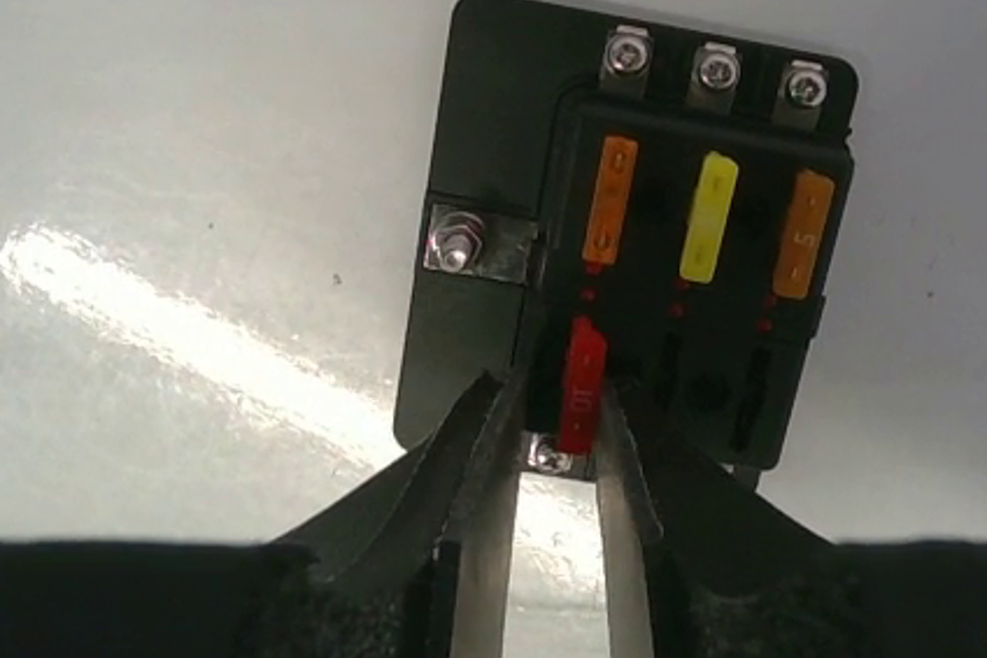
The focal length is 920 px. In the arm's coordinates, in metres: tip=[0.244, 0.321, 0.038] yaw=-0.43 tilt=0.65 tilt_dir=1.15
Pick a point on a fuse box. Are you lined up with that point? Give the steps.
Fuse box: pixel (627, 266)
Spot straight below the gripper: (539, 393)
Error right in the picture ≈ 0.014 m
Error up in the picture ≈ 0.021 m
Picture right, in the arm's axes = (cos(yaw), sin(yaw)) = (cos(-0.43), sin(-0.43)) = (0.909, -0.417)
Picture up, in the arm's axes = (-sin(yaw), cos(yaw)) = (0.417, 0.909)
Move = error right · picture right + error up · picture up = 0.014 · (0.909, -0.417) + 0.021 · (0.417, 0.909) = (0.021, 0.013) m
New position = tip + move = (0.244, 0.321) + (0.021, 0.013) = (0.265, 0.334) m
Length of the move = √(0.021² + 0.013²) = 0.025 m
Lined up (within 0.02 m)? 0.025 ≥ 0.02, so no
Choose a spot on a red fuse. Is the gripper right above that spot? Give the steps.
Red fuse: pixel (580, 382)
Spot straight below the gripper: (539, 393)
Error right in the picture ≈ 0.006 m
Error up in the picture ≈ 0.003 m
Picture right, in the arm's axes = (cos(yaw), sin(yaw)) = (cos(-0.43), sin(-0.43)) = (0.909, -0.417)
Picture up, in the arm's axes = (-sin(yaw), cos(yaw)) = (0.417, 0.909)
Move = error right · picture right + error up · picture up = 0.006 · (0.909, -0.417) + 0.003 · (0.417, 0.909) = (0.007, 0.000) m
New position = tip + move = (0.244, 0.321) + (0.007, 0.000) = (0.251, 0.321) m
Length of the move = √(0.007² + 0.000²) = 0.007 m
Lined up (within 0.02 m)? 0.007 < 0.02, so yes
